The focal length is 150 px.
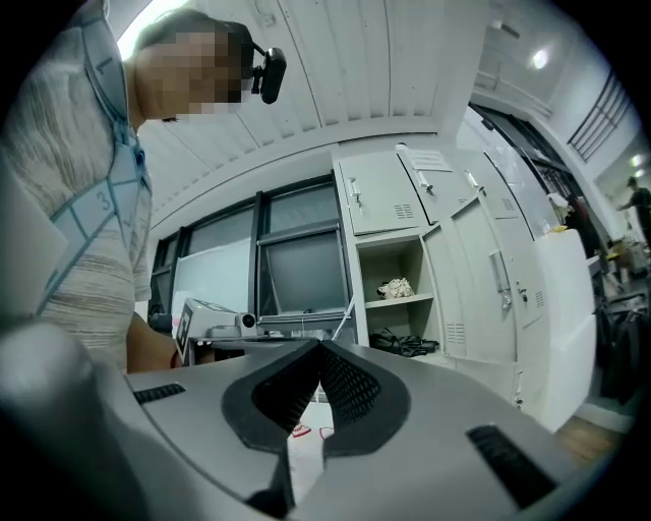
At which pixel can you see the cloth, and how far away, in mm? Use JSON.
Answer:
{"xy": [398, 287], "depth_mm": 532}

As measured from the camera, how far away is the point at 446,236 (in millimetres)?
399

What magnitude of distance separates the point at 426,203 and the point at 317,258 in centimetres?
109.6

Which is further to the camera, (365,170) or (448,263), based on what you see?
(365,170)

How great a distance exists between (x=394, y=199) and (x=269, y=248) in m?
1.393

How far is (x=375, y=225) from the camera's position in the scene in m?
0.541

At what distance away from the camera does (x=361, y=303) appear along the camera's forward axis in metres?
0.494

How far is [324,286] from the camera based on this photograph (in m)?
1.402

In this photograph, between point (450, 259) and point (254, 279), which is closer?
point (450, 259)

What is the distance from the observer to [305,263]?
150.3 cm

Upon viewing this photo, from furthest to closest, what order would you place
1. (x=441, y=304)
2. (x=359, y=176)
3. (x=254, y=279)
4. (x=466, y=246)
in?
(x=254, y=279) → (x=359, y=176) → (x=441, y=304) → (x=466, y=246)

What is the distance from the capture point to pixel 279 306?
1445 mm

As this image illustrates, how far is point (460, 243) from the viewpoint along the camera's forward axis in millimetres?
352

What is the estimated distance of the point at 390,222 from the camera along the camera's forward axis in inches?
21.13

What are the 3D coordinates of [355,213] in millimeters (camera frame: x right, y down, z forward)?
(117, -182, 569)

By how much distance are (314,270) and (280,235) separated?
1.757ft

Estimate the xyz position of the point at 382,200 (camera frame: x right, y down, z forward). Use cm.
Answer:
(23.1, -23.8, 56.8)

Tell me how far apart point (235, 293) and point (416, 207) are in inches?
69.13
